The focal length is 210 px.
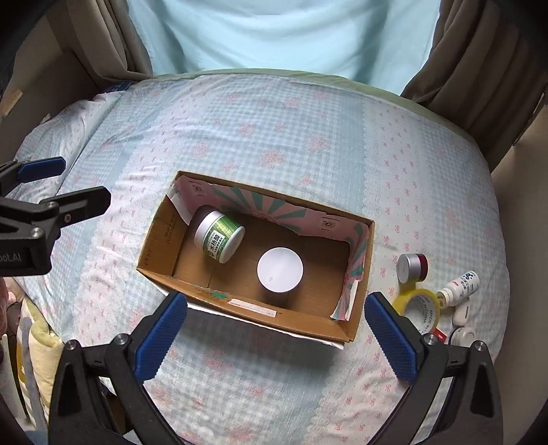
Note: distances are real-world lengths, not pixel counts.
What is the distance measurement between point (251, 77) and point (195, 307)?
655 millimetres

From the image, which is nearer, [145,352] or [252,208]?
[145,352]

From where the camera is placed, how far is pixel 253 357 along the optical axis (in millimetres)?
301

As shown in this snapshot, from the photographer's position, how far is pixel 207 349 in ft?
1.006

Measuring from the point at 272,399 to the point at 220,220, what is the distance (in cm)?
31.1

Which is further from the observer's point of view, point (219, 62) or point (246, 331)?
point (219, 62)

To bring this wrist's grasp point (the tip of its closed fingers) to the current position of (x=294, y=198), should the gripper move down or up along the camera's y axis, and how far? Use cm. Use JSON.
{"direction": "up", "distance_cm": 8.6}

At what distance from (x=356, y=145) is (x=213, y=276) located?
409 mm

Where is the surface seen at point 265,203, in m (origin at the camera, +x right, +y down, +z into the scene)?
(-0.014, -0.047, 0.317)

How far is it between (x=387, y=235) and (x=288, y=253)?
20.0 centimetres

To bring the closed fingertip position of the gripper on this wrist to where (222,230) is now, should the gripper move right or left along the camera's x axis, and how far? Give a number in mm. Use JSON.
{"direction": "left", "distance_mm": 78}

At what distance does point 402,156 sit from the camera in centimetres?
41.2

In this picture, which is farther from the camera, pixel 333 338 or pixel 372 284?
pixel 372 284

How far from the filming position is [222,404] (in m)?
0.267

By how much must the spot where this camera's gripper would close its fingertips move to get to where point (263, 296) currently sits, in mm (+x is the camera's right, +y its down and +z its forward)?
(-18, 66, 205)

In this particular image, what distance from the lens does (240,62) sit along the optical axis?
0.707 meters

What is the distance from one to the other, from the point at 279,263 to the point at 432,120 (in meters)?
0.654

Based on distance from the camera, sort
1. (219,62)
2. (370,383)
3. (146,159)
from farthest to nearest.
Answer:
(219,62), (146,159), (370,383)

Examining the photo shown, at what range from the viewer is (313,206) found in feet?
0.931

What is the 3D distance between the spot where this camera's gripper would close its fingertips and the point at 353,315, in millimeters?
163

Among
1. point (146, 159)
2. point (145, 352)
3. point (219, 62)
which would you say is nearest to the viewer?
point (145, 352)

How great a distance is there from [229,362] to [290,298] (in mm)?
152

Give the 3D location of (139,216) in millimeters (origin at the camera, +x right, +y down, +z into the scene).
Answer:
(-298, -39, 395)

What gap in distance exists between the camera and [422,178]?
39.1 centimetres

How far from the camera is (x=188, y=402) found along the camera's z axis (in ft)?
0.872

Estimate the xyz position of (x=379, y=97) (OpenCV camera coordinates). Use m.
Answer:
(0.322, -0.422, 0.481)

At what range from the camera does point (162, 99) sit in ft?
1.759
